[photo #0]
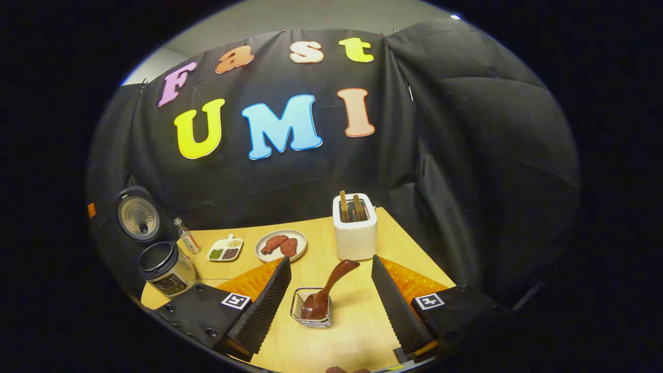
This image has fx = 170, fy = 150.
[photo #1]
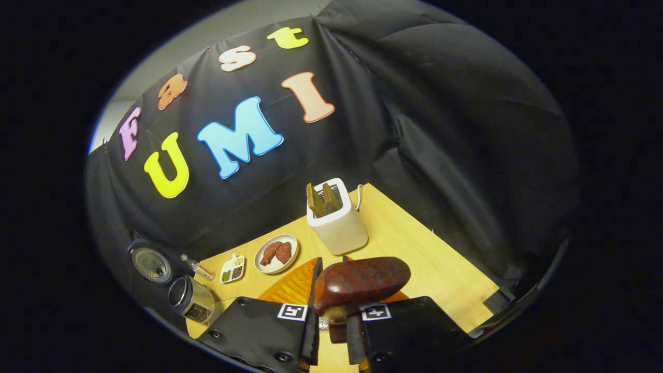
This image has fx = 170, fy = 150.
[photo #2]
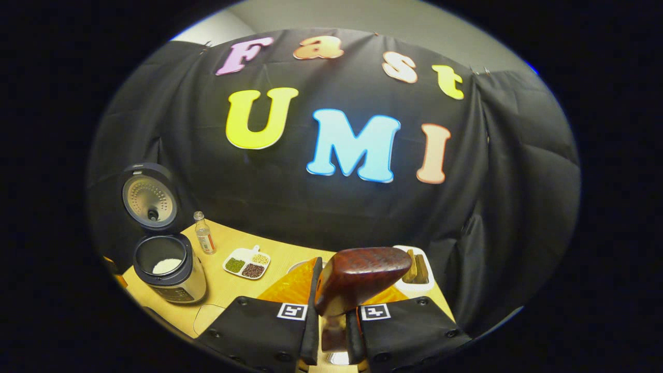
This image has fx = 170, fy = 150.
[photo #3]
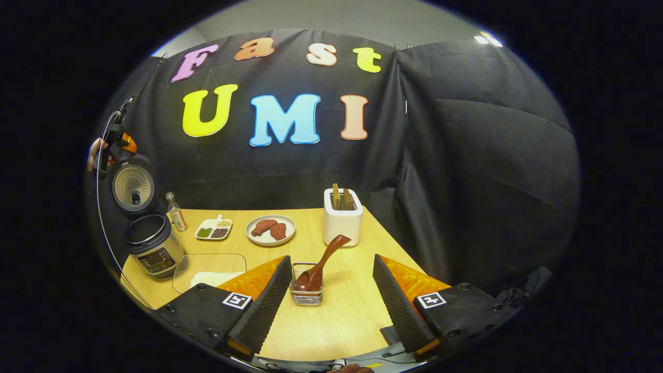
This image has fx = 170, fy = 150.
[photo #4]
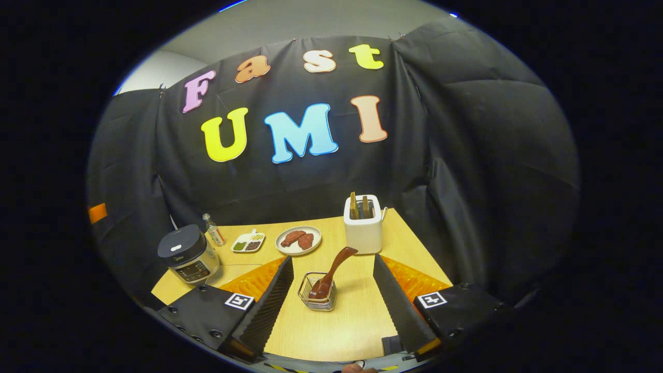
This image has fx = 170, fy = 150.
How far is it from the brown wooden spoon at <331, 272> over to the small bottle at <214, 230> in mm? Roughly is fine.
approx 662 millimetres
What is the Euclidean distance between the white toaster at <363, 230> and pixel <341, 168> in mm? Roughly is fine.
Straight line: 556 millimetres.
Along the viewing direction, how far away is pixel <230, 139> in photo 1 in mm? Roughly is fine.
Looks like 685 millimetres.
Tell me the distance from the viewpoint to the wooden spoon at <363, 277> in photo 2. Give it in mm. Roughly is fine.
Roughly 52 millimetres.
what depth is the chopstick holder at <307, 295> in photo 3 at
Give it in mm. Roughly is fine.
Approximately 298 millimetres.
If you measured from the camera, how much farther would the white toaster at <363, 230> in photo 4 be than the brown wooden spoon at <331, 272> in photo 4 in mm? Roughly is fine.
By about 153 millimetres.
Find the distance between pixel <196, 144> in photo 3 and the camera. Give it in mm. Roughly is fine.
Approximately 658 millimetres.
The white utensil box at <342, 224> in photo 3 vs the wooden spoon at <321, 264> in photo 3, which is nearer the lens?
The closer one is the wooden spoon.
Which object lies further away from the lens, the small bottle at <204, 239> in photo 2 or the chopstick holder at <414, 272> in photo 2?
The small bottle is the more distant one.
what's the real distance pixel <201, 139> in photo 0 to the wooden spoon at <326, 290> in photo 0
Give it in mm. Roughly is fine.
The distance is about 953 millimetres.
